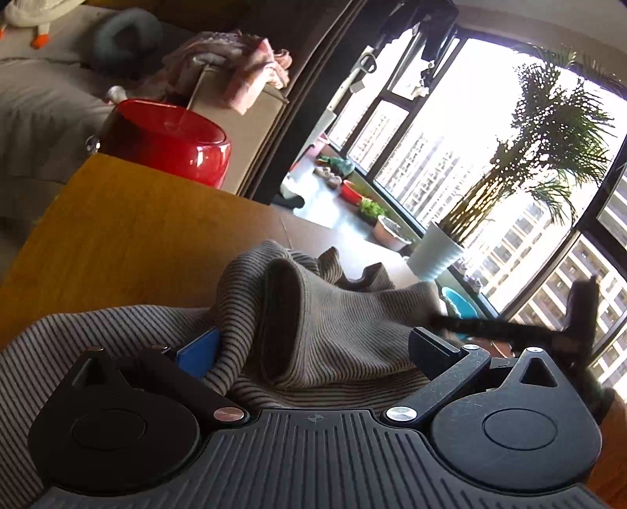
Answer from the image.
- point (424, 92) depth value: 245.7 centimetres
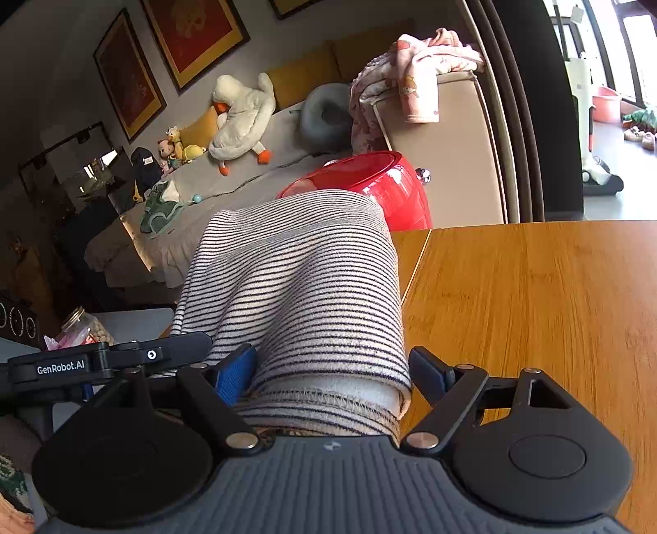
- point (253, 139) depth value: 136.2 centimetres
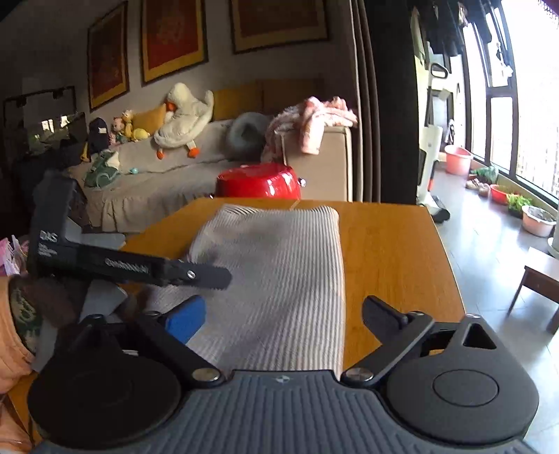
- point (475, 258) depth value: 115.6 centimetres
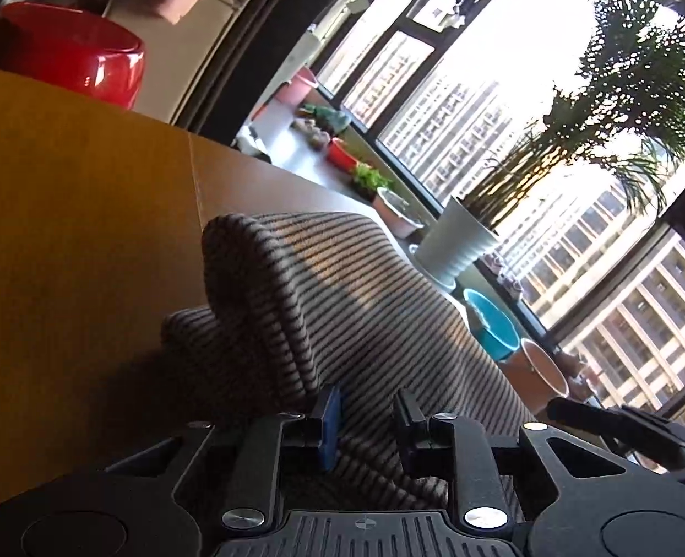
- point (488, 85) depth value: 236.2 centimetres
